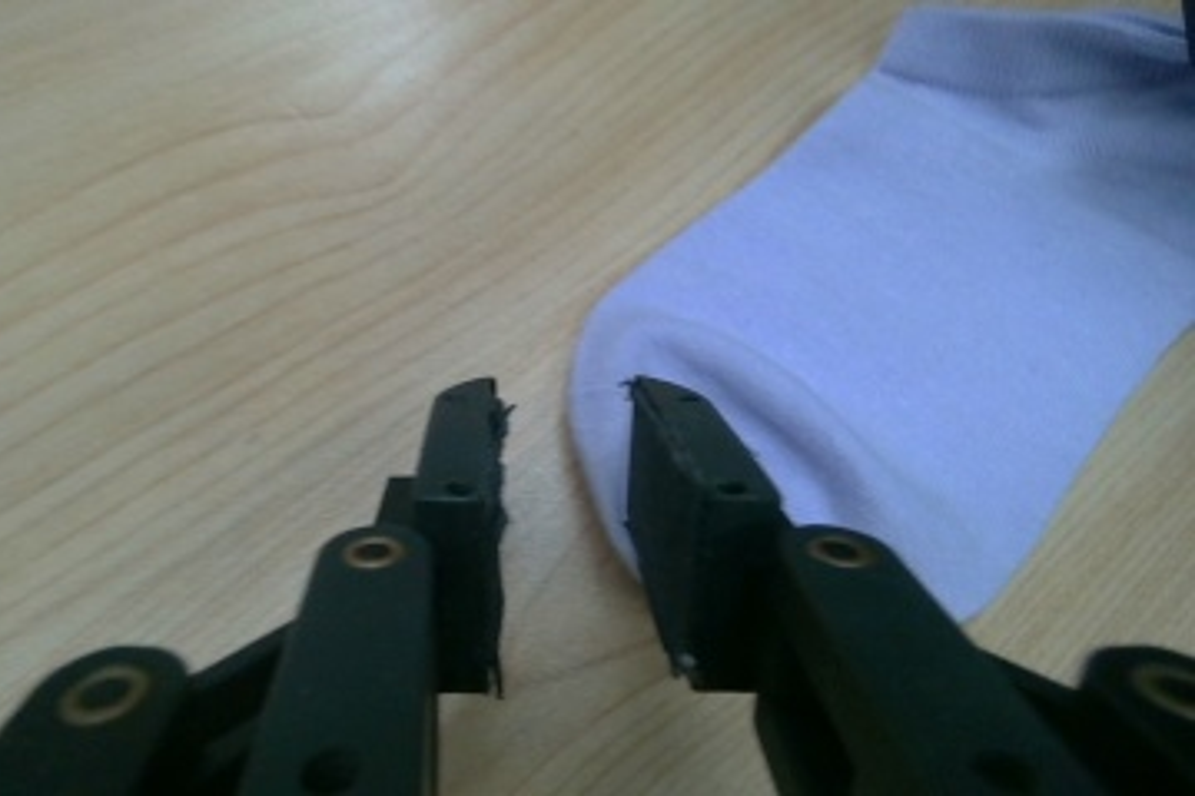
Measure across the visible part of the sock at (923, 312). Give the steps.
Physical span ≈ 8.4 cm
Opposite edges: (781, 160), (1075, 475)
Span in the image = √((1075 - 781)² + (475 - 160)²) = 431 px
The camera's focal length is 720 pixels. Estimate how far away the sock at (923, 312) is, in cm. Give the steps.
Distance = focal length · physical span / span in the image = 720 · 8.4 / 431 = 14.0 cm
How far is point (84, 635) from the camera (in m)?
0.110
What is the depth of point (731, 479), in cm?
7.6
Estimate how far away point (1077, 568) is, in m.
0.119
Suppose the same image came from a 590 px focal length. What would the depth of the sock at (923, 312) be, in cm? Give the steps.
Distance = focal length · physical span / span in the image = 590 · 8.4 / 431 = 11.5 cm
